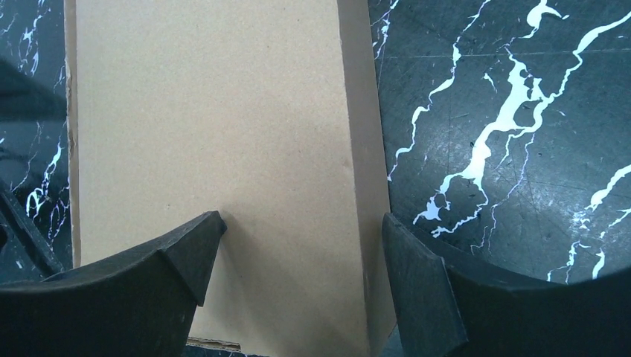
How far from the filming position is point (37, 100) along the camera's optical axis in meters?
0.27

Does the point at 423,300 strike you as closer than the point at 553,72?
Yes

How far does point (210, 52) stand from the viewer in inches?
6.30

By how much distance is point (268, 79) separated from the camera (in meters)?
0.15

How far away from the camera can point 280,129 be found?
0.466 feet

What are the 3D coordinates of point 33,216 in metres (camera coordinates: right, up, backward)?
(-0.296, -0.037, -0.335)

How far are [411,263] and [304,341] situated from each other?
0.200ft

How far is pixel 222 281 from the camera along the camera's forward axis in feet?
0.50

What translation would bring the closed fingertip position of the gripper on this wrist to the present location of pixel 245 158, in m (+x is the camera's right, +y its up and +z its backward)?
(-0.025, 0.028, -0.001)

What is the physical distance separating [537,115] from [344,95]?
0.10 meters

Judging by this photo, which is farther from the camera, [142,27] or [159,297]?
[142,27]

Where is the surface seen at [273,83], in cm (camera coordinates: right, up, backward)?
(-1.9, 4.4, -14.4)

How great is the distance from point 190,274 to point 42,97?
0.900ft

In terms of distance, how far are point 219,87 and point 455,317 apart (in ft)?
0.45

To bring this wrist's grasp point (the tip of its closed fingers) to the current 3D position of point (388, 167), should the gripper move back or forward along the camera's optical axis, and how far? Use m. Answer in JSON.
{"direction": "forward", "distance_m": 0.034}

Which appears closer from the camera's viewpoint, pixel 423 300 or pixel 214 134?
pixel 423 300

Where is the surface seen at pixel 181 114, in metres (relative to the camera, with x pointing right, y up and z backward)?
(-0.070, 0.035, -0.167)

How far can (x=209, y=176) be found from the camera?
158mm

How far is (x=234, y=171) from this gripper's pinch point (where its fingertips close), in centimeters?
3.8

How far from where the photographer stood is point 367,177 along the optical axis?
14.5 cm

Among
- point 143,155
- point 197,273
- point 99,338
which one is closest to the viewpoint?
point 99,338

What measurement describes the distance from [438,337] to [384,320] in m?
0.06

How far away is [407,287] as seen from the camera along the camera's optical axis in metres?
0.11

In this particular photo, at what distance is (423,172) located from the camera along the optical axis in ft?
0.57

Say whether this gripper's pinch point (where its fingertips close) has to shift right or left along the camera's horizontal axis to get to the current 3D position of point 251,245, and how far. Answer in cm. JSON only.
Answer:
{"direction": "left", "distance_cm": 2.1}

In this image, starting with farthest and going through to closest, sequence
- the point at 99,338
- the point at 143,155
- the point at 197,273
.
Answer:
the point at 143,155, the point at 197,273, the point at 99,338

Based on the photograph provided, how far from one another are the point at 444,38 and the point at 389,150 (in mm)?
67
